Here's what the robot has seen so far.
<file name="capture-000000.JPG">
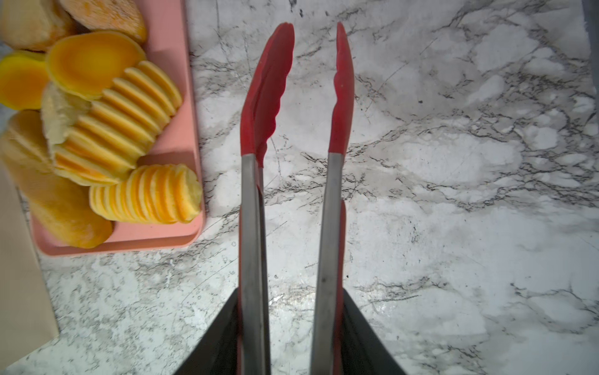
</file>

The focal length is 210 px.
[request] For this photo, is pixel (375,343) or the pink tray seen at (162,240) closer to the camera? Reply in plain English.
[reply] The closer one is pixel (375,343).
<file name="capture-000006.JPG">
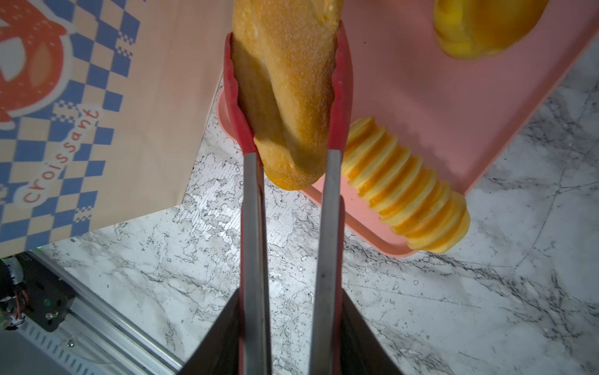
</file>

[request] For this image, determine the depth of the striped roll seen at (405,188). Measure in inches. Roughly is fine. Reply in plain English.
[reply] Estimated at 7 inches.
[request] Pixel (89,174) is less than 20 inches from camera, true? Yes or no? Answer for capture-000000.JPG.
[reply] yes
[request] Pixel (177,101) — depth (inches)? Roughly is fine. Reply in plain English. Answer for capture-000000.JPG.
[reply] 10 inches or so.
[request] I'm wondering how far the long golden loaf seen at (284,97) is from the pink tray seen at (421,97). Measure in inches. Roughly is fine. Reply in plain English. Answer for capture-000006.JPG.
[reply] Looks like 7 inches.
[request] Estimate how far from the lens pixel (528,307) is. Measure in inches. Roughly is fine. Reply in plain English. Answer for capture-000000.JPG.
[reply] Pixel (528,307) sits about 9 inches away.
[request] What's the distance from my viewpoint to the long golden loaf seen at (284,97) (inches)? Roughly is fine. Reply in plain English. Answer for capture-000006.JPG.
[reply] 4 inches from the camera.
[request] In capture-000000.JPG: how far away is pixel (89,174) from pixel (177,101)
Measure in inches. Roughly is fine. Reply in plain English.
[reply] roughly 5 inches
